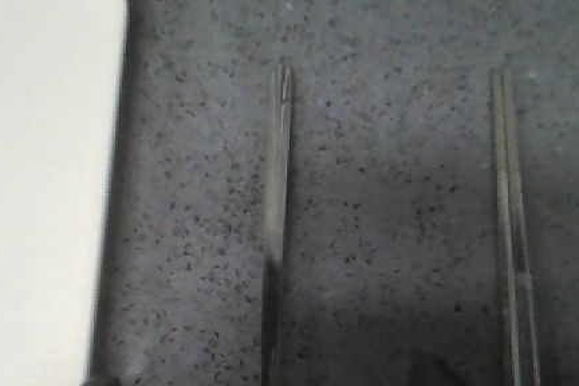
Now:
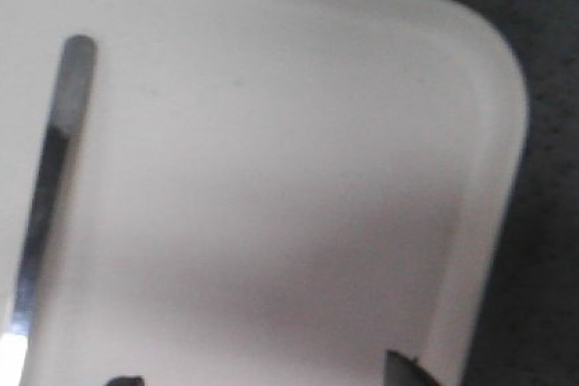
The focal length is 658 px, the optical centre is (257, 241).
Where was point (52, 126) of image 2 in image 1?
out of view
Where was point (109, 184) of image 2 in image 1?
out of view
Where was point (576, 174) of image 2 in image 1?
[197, 50]
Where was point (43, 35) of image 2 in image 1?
out of view
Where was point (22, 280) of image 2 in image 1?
out of view
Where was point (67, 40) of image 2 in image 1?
out of view
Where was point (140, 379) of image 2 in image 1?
on the gripper
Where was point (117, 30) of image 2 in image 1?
out of view
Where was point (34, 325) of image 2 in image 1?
out of view
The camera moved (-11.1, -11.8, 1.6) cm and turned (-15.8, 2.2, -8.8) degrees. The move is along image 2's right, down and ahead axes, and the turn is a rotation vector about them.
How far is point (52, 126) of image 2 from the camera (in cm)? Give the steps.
In image 1: out of view, so can't triangulate
Estimated depth ≈ 19.2 cm
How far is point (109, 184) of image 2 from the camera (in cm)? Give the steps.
In image 1: out of view, so can't triangulate
Estimated depth ≈ 19.4 cm
